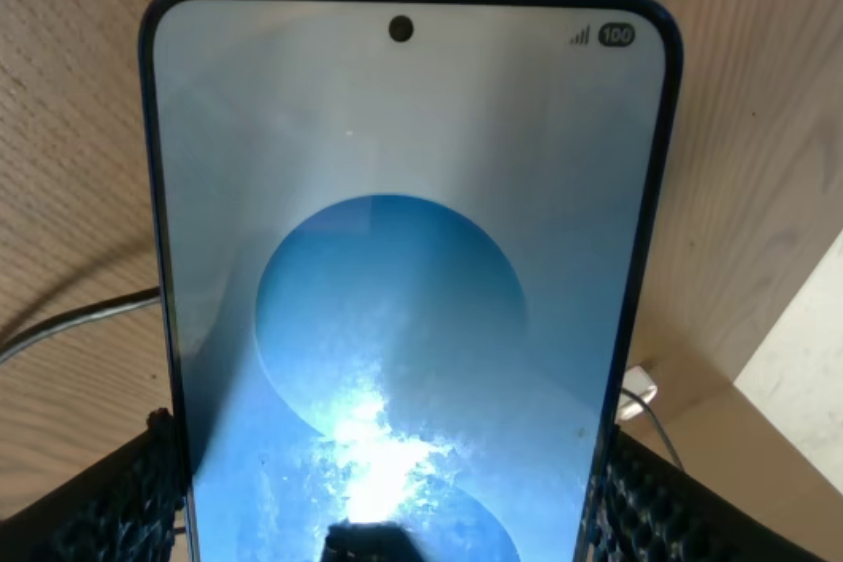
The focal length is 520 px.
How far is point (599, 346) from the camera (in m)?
0.08
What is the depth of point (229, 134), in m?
0.07
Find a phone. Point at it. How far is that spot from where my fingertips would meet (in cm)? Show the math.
Where the fingertips would meet: pixel (382, 461), depth ≈ 9.5 cm
Phone: pixel (407, 140), depth ≈ 7.0 cm
Forward = object depth - fingertip depth = 7.0 - 9.5 = -2.5 cm
Right of the fingertips ≈ 0.4 cm
Down from the fingertips ≈ -5.2 cm
Total distance = √(forward² + right² + down²) = √((-2.5)² + 0.4² + (-5.2)²) = 5.8 cm
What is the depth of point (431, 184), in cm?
7.2
